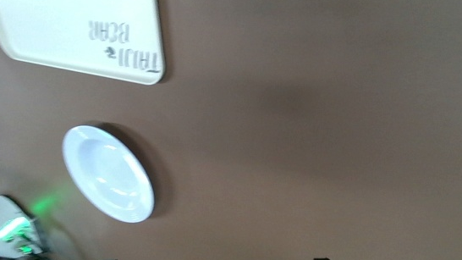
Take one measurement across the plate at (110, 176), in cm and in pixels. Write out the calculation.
Actual span ~ 22.0 cm
Opposite edges: (67, 132), (149, 215)
Span in pixels = sqrt((149 - 67)**2 + (215 - 132)**2) = 117 px
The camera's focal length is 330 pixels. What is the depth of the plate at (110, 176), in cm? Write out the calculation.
Depth = focal length * actual span / span in pixels = 330 * 22.0 / 117 = 62.1 cm
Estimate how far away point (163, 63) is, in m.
0.47
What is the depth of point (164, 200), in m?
0.64
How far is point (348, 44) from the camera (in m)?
0.35
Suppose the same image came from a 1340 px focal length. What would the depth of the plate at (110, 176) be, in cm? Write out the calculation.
Depth = focal length * actual span / span in pixels = 1340 * 22.0 / 117 = 252.0 cm
